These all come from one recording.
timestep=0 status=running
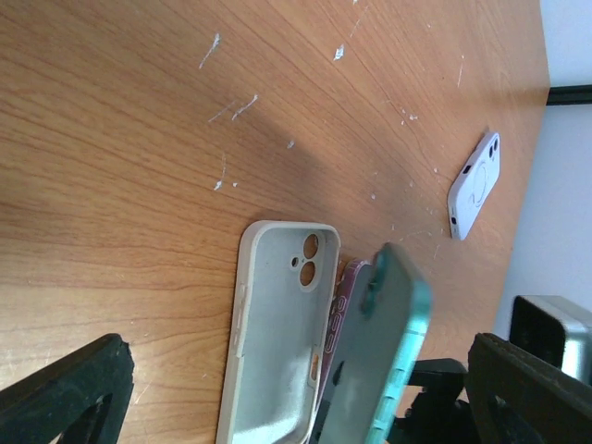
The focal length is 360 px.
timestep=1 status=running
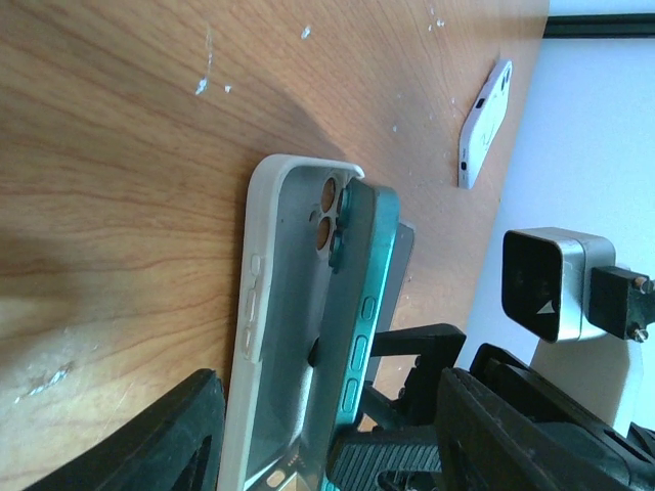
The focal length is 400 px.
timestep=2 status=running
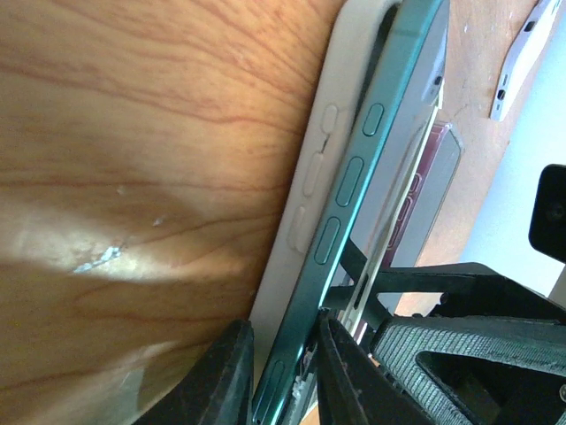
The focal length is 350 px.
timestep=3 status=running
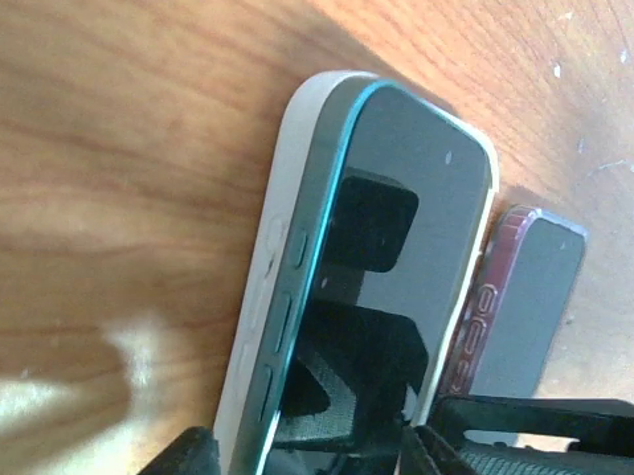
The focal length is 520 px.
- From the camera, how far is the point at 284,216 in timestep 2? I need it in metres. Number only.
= 0.093
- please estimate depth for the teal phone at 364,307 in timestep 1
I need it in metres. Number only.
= 0.114
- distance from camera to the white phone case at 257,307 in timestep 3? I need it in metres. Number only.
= 0.104
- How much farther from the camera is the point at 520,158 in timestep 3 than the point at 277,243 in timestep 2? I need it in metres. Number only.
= 0.093
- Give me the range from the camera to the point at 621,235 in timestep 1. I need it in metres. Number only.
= 0.704
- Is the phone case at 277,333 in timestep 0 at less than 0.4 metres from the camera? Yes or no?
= yes
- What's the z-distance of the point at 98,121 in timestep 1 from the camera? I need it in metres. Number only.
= 0.087
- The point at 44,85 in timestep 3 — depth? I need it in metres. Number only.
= 0.073
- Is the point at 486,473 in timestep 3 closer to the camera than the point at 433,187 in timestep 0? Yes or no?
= yes
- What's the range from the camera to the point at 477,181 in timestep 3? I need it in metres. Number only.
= 0.139
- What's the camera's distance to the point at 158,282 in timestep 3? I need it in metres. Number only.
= 0.094
